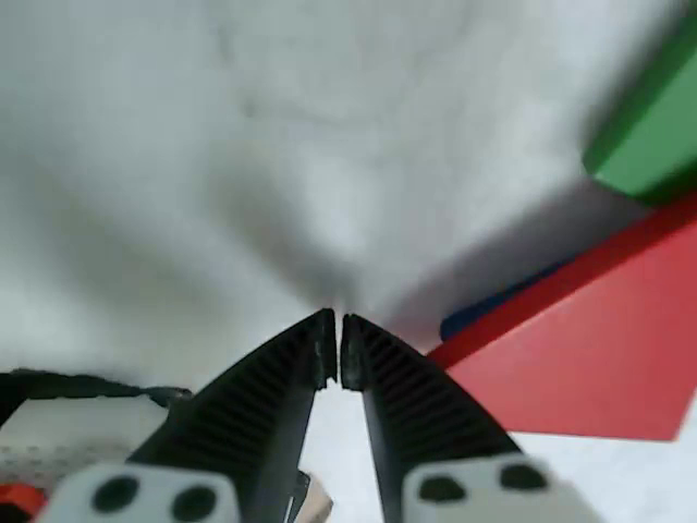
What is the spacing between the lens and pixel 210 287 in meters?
0.144

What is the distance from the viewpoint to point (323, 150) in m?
0.116

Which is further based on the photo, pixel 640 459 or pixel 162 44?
pixel 640 459

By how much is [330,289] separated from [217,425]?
0.189ft

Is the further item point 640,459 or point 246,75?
point 640,459

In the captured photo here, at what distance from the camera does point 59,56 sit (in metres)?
0.112

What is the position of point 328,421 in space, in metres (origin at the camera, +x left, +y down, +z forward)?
(0.005, 0.058, 0.171)

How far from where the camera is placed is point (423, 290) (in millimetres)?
137

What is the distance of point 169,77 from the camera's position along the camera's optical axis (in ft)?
0.363

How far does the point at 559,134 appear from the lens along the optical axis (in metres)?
0.111

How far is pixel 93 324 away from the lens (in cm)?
15.7

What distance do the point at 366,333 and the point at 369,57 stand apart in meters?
0.062

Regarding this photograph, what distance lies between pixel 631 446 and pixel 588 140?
102 millimetres

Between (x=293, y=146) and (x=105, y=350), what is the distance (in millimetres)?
99

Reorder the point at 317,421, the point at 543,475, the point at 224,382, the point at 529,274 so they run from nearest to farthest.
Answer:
the point at 543,475 < the point at 224,382 < the point at 529,274 < the point at 317,421

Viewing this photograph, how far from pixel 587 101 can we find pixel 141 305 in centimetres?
13.1

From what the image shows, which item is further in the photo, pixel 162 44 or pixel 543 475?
pixel 162 44

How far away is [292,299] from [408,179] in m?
0.051

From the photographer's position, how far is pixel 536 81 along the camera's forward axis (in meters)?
0.106

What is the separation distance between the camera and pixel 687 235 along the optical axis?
4.16 inches

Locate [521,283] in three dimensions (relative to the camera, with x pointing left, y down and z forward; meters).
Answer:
(-0.048, 0.008, 0.133)

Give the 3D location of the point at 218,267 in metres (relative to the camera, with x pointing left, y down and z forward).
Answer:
(0.035, 0.004, 0.140)

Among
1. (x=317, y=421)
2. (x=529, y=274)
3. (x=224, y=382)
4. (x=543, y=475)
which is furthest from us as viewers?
(x=317, y=421)
